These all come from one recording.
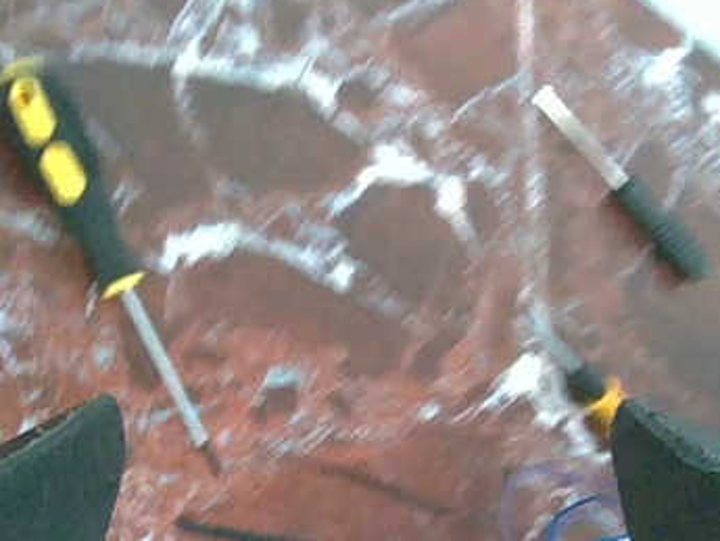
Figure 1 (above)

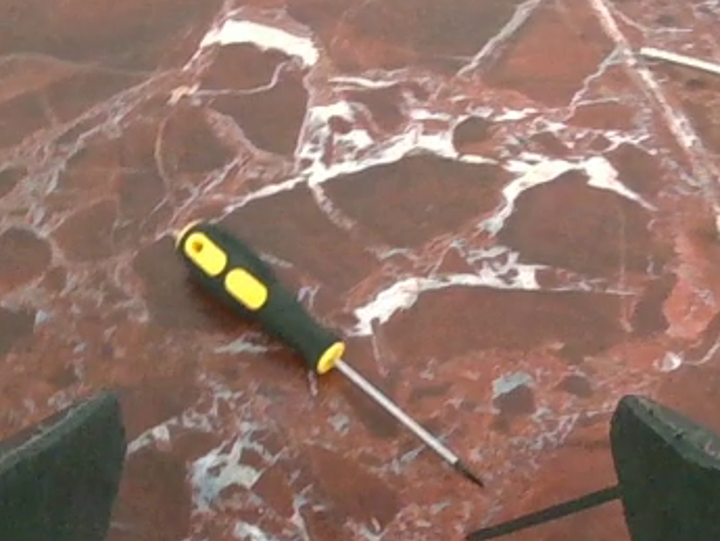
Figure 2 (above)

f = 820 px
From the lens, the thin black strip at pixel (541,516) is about 295 millimeters away.
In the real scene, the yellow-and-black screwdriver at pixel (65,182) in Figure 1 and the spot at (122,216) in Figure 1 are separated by 32 millimeters, point to point.
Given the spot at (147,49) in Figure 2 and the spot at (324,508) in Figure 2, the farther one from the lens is the spot at (147,49) in Figure 2.
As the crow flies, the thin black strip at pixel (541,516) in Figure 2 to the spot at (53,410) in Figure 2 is 190 millimeters.
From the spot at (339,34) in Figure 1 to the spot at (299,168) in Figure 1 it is 77 millimeters.
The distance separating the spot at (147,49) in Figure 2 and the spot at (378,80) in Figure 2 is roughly 124 millimeters.
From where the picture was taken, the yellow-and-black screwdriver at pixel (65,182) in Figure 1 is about 280 millimeters away.
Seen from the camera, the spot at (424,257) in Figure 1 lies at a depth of 379 millimeters.
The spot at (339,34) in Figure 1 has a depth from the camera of 391 millimeters.
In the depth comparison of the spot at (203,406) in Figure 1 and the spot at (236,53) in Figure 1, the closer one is the spot at (203,406) in Figure 1.
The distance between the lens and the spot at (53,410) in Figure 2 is 313 millimeters.
